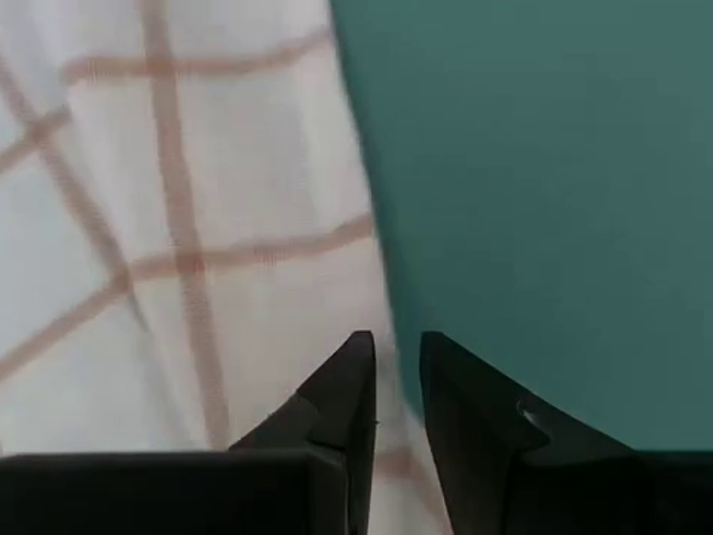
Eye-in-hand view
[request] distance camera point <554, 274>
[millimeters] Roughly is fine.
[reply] 132
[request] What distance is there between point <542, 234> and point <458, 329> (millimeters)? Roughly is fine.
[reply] 35
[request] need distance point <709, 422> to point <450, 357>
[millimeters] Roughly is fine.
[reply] 84
